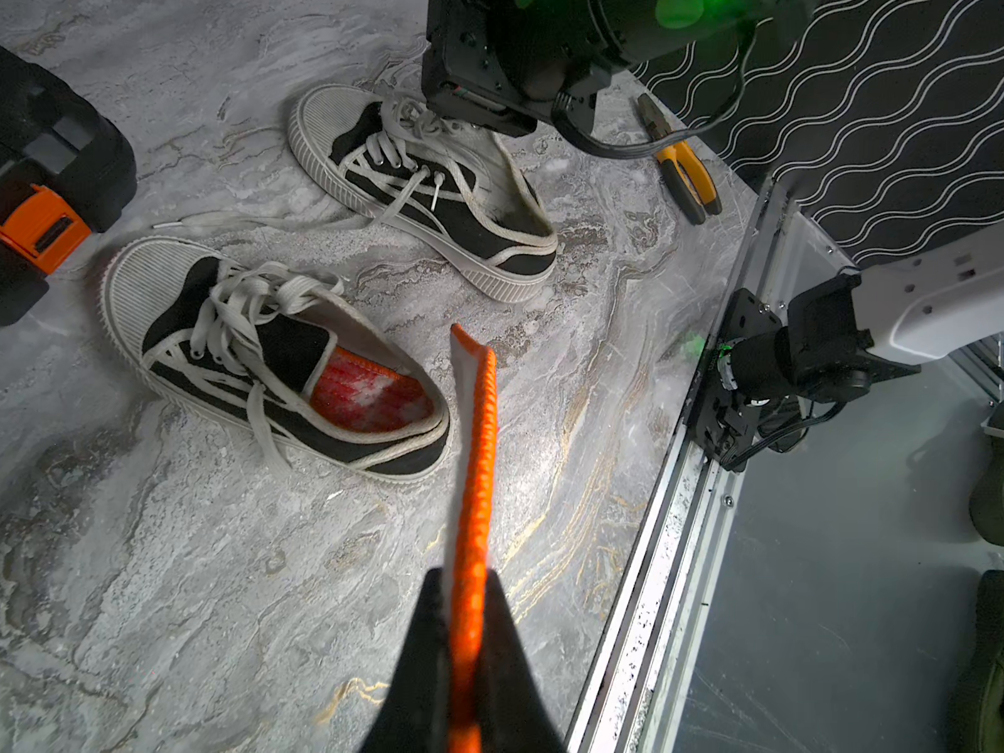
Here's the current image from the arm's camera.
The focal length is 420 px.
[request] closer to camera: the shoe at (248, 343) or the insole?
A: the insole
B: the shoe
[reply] B
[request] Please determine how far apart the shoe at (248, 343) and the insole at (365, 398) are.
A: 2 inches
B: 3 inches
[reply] B
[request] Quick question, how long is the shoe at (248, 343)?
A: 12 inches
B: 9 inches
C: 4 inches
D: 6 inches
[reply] B
